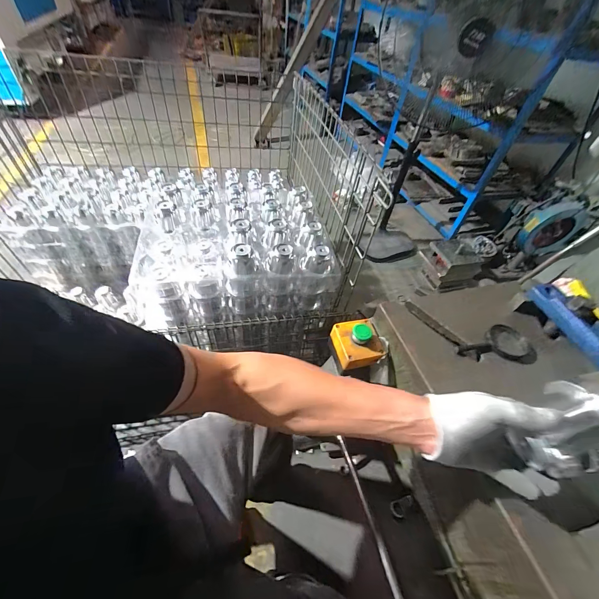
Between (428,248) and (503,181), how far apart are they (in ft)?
1.937

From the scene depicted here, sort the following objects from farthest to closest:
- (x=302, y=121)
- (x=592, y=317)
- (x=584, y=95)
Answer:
(x=584, y=95), (x=302, y=121), (x=592, y=317)

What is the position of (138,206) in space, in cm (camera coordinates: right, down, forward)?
(-61.9, -35.7, 110.0)

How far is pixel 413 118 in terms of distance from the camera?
1.922 m

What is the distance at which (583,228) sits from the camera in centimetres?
140.1

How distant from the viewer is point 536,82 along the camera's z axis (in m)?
1.131

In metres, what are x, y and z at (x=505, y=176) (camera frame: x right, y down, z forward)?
(1.164, -0.696, 1.616)

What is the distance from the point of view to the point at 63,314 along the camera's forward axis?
20.9 cm

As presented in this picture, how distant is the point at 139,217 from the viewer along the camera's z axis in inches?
42.56

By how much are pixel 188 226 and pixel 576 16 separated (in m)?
1.554

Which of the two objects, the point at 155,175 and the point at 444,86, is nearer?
the point at 155,175

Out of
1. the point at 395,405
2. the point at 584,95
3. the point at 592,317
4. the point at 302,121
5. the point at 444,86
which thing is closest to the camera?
the point at 395,405

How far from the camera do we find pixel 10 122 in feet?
3.719

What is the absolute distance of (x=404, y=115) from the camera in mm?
1935

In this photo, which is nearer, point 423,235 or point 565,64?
point 565,64

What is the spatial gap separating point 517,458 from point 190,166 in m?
1.517

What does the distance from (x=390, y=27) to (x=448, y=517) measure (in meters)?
2.478

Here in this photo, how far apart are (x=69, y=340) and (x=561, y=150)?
2097 mm

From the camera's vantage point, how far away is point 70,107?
3.969 ft

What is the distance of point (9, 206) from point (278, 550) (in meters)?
1.444

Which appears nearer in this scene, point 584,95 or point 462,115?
point 584,95

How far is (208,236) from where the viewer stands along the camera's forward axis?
87.0 centimetres

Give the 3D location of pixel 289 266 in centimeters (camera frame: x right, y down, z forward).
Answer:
(-3.0, -9.4, 81.9)
